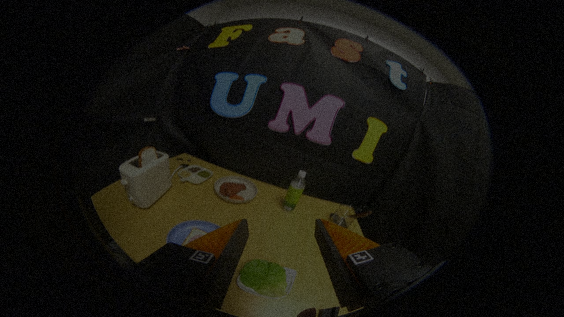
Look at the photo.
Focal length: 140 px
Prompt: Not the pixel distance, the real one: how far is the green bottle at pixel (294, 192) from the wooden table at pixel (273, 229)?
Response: Approx. 181 millimeters

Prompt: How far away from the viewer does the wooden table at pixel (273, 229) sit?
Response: Approx. 460 millimeters

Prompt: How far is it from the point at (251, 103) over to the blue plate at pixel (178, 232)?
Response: Approx. 730 millimeters

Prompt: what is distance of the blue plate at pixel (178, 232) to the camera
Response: Approx. 275 millimeters

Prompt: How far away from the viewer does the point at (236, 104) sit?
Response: Approx. 696 millimeters

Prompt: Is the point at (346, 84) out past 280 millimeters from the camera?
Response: Yes

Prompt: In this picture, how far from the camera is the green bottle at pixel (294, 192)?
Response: Approx. 550 millimeters

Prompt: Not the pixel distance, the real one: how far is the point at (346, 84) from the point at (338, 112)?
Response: Approx. 194 millimeters

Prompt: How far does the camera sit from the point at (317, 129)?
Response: Approx. 711 millimeters

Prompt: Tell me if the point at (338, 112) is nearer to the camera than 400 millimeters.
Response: No

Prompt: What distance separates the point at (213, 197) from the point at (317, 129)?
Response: Approx. 613 millimeters

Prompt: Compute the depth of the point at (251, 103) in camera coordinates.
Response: Approx. 690 millimeters

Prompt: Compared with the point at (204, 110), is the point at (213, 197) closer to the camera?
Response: Yes

